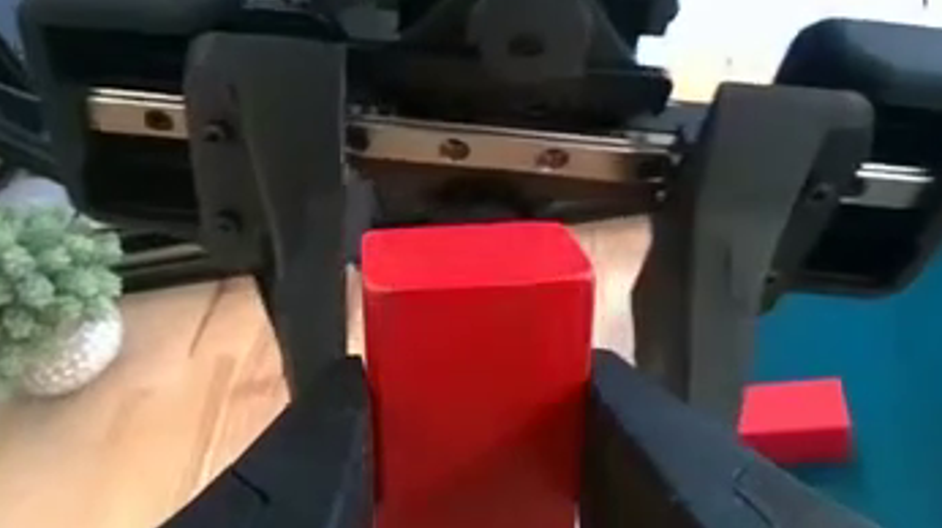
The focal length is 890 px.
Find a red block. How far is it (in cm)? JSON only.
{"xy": [793, 420], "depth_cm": 43.0}
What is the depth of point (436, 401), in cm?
9.7
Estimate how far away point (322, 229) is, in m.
0.160
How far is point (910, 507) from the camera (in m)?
0.413
